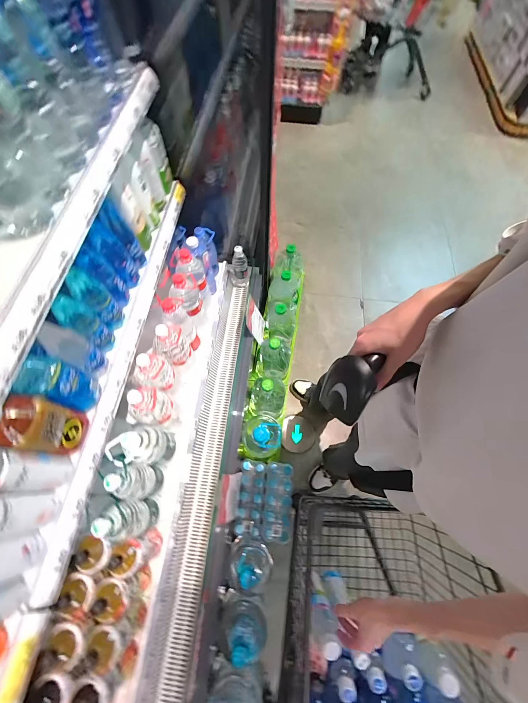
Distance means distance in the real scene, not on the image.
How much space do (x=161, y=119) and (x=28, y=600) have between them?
3.876 ft

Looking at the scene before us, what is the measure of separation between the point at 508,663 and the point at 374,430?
296 mm

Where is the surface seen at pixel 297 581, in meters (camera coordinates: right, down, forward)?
(0.092, 0.629, 0.764)

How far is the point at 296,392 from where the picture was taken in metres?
1.431

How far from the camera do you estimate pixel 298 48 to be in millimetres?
1942

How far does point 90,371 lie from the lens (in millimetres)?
632

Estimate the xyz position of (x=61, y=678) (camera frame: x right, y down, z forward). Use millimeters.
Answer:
(-449, 727, 620)

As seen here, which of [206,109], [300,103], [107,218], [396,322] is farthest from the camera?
[300,103]

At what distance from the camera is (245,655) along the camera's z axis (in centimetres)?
81.9

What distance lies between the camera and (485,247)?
1.760m

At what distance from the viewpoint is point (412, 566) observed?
2.559ft

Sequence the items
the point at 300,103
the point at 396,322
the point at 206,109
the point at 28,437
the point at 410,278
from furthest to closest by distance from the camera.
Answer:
the point at 300,103
the point at 410,278
the point at 206,109
the point at 28,437
the point at 396,322

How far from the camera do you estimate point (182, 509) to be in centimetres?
90.9

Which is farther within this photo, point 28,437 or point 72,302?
point 72,302

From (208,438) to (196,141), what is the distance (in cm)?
111.8

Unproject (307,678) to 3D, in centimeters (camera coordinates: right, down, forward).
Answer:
(9.0, 68.1, 58.2)

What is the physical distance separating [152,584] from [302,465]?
720 millimetres

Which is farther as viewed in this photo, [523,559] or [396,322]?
[396,322]

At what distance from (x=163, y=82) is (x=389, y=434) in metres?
1.098

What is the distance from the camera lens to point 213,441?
106.2cm

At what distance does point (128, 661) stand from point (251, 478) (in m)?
0.582

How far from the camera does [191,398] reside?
3.444 feet

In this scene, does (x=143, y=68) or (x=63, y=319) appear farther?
(x=143, y=68)
